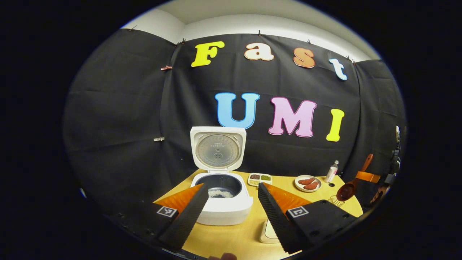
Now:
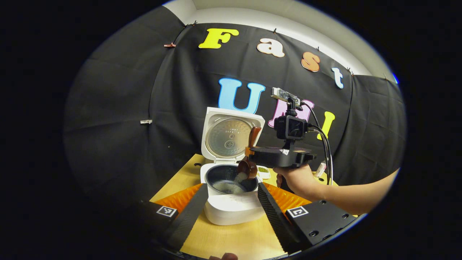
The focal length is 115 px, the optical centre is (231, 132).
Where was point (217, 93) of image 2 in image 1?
[215, 108]
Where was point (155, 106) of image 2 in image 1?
[165, 125]
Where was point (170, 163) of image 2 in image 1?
[184, 173]
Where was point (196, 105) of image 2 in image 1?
[199, 121]
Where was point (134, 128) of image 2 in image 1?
[149, 145]
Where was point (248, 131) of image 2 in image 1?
[231, 144]
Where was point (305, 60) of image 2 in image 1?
[297, 57]
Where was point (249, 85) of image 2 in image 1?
[243, 96]
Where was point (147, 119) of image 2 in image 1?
[159, 137]
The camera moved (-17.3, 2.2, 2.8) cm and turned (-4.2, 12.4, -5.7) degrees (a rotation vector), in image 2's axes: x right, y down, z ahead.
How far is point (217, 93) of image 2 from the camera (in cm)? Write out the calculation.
Match in image 1: (215, 108)
Lens distortion: too large to triangulate
Estimated depth ~ 73.9 cm
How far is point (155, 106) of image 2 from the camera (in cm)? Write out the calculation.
Match in image 1: (165, 125)
Lens distortion: too large to triangulate
Estimated depth ~ 71.7 cm
